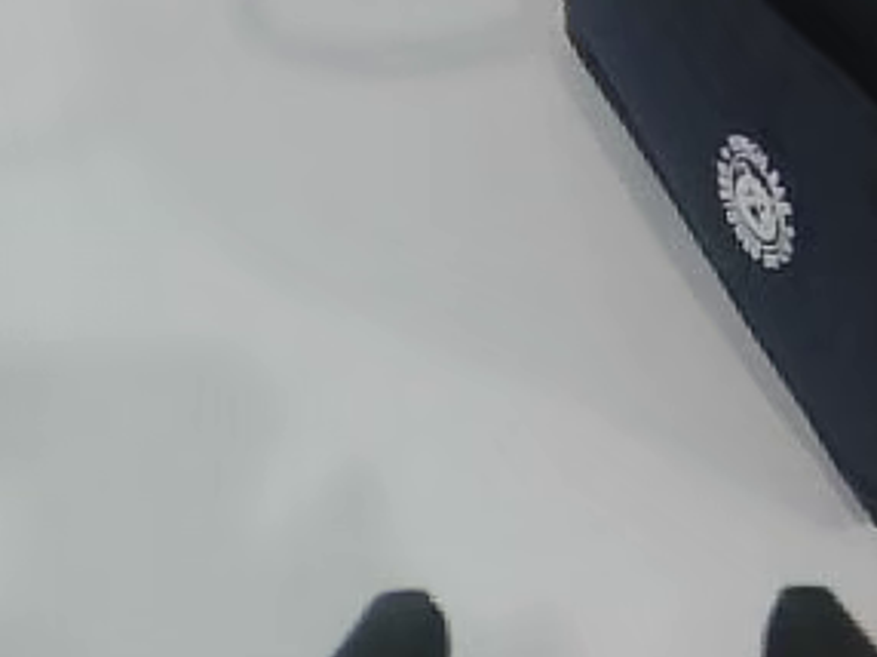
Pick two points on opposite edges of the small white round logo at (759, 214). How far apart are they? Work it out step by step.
Actual size: about 3.5 cm
Edges: (730, 140), (781, 268)
Size in the image = sqrt((781 - 730)^2 + (268 - 140)^2) = 138 px
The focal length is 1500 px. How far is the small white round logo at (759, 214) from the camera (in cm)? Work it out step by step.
Depth = focal length * actual size / size in the image = 1500 * 3.5 / 138 = 38.0 cm
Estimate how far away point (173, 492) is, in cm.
41.0
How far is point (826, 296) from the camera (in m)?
0.369
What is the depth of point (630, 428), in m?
0.414
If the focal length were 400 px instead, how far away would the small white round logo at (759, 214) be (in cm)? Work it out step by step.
Depth = focal length * actual size / size in the image = 400 * 3.5 / 138 = 10.1 cm
